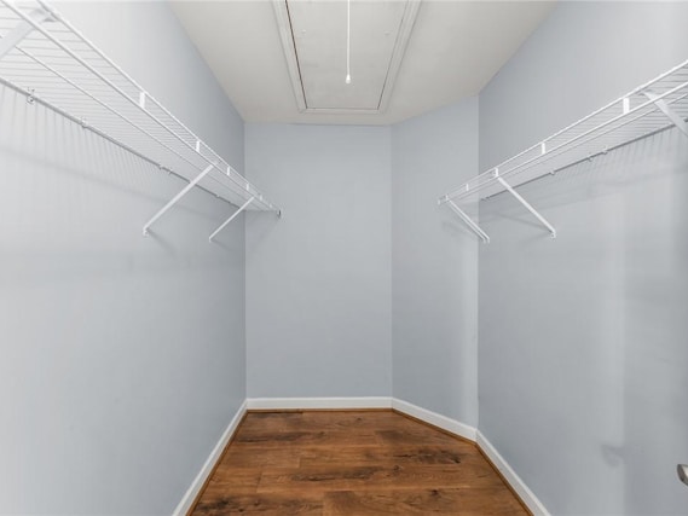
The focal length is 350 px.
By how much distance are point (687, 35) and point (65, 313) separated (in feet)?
6.21

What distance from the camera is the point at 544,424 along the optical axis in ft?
5.31

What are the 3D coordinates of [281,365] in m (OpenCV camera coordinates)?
(-0.52, 0.89, 2.85)

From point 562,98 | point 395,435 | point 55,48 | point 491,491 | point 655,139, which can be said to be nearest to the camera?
point 55,48

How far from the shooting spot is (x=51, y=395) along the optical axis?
91 centimetres

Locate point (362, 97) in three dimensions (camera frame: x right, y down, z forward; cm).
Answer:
(12, -109, 233)

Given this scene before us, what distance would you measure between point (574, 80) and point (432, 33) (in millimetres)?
700

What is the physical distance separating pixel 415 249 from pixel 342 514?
1.75 meters

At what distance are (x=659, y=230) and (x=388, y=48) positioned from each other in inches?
57.3

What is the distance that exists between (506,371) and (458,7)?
1870 mm

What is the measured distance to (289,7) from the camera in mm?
1513

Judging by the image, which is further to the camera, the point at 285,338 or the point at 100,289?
the point at 285,338

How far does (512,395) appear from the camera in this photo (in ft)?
6.27

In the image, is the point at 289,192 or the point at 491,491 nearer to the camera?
the point at 491,491

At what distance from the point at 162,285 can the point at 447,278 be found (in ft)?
5.95

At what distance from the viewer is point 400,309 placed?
9.19ft

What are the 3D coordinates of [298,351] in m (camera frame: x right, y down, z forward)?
(-0.38, 0.77, 2.86)

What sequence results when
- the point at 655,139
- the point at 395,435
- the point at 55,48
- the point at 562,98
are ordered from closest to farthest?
the point at 55,48 → the point at 655,139 → the point at 562,98 → the point at 395,435

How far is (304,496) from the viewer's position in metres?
1.83

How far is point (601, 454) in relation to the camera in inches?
50.4

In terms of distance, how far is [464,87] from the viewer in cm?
225

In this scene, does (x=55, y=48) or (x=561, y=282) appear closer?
(x=55, y=48)

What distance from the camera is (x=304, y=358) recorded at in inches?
113
